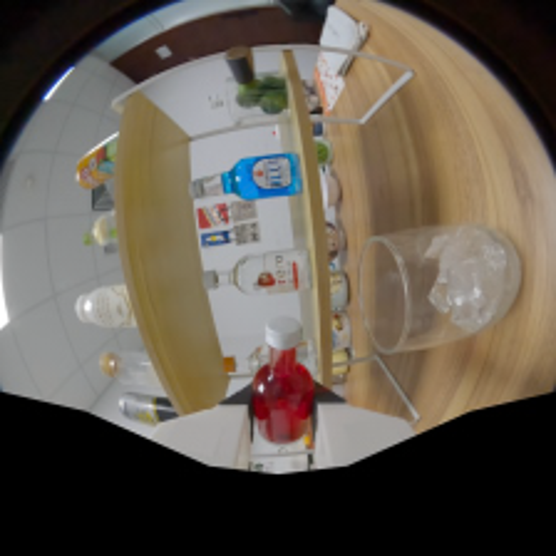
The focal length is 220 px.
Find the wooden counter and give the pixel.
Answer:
(477, 150)

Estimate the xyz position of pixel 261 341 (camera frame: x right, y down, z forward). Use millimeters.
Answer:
(-157, 596, 2031)

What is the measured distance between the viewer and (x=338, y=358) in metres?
0.637

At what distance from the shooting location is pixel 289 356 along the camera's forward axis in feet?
0.319

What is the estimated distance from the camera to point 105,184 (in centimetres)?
147.1

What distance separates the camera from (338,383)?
2.288ft

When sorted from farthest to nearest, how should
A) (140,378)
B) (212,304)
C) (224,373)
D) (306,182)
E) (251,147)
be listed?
(212,304)
(251,147)
(224,373)
(140,378)
(306,182)

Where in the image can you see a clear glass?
(435, 291)

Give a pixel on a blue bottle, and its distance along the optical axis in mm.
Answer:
(264, 177), 158 mm

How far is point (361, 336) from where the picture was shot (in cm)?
52.3

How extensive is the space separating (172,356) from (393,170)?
0.387 meters

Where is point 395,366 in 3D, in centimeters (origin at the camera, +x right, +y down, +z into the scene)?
(21.3, 15.7, 32.8)

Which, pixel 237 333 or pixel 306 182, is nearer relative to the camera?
pixel 306 182

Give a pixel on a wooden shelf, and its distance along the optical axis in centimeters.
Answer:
[155, 249], 20.6 centimeters

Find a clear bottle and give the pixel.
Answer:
(266, 274)

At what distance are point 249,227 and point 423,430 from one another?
6.300ft

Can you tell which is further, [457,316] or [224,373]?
[224,373]

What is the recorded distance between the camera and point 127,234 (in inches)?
6.20

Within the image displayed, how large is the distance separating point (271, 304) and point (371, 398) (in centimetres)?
168.1

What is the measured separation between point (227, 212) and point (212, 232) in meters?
0.233

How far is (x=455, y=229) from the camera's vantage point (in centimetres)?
8.8

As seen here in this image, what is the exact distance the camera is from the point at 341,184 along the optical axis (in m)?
0.521
